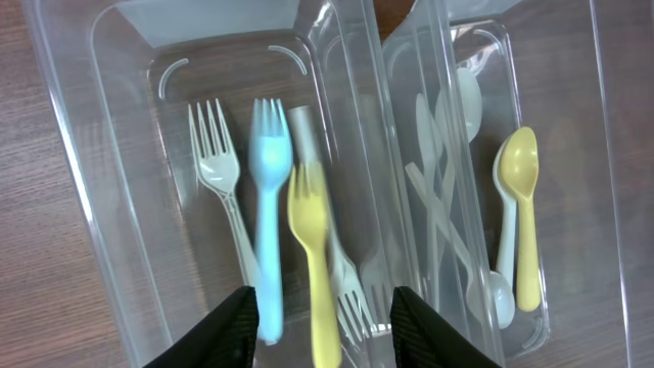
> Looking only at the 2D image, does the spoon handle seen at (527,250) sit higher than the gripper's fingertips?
Yes.
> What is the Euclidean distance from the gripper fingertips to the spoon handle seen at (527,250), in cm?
Approx. 25.5 centimetres.
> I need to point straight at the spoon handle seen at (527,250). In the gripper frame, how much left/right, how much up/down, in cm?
Right 17.2 centimetres, down 10.3 centimetres.
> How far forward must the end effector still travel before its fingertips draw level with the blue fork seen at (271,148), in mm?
Approx. 145 millimetres.
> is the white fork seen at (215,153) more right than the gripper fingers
No.
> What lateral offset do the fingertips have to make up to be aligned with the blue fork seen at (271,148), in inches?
Left 1.5 inches.
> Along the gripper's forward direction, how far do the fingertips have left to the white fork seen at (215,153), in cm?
Approx. 14.5 centimetres.
